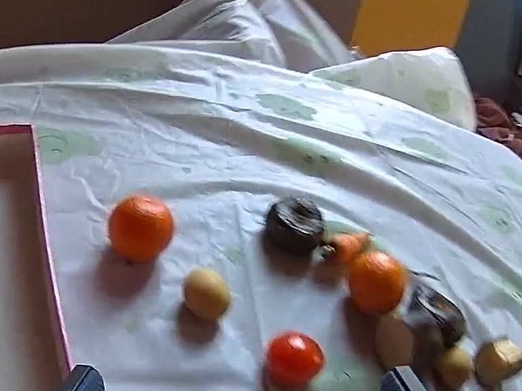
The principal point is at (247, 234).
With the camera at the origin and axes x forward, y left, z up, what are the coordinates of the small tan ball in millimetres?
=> (221, 19, -22)
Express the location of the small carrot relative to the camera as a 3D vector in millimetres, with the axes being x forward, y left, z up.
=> (280, -74, 7)
